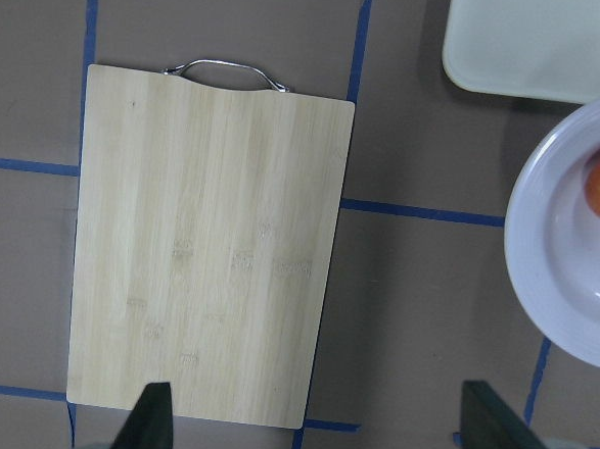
### How far should you strafe to line up with the round plate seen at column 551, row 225?
[1] right by 0.242 metres
[2] left by 0.242 metres
1

### In the gripper's own coordinates, how far up or down is the round plate from its approach axis?
[1] up by 0.025 metres
[2] down by 0.025 metres
1

### After a 0.1 metres push forward along its pointing axis, is the end effector still shy of the round plate?
[1] Yes
[2] No
1

